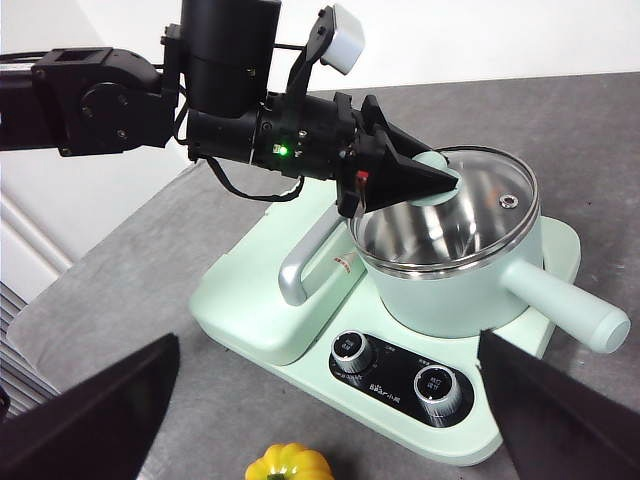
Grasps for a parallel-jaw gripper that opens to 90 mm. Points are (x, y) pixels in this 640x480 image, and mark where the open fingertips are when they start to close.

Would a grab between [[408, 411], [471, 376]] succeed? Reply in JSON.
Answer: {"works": true}

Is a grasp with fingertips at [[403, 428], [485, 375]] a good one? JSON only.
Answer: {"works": true}

